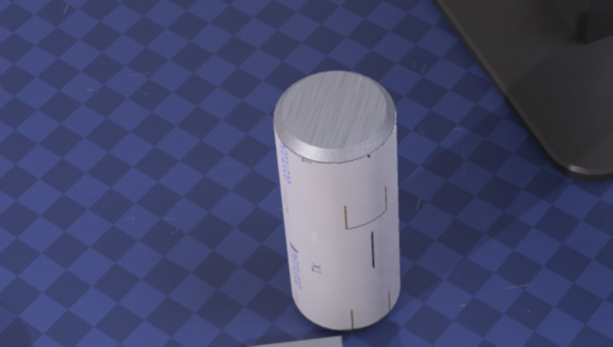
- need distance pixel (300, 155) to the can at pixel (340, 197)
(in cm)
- 2.9 cm
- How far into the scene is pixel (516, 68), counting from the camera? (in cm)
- 90.3 cm
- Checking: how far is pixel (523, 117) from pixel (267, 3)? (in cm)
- 17.1 cm
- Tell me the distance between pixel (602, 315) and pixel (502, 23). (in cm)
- 19.3 cm
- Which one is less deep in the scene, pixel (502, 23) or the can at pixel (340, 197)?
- the can at pixel (340, 197)
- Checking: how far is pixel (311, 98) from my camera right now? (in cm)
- 72.9 cm
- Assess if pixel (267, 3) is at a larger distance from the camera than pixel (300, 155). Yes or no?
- yes
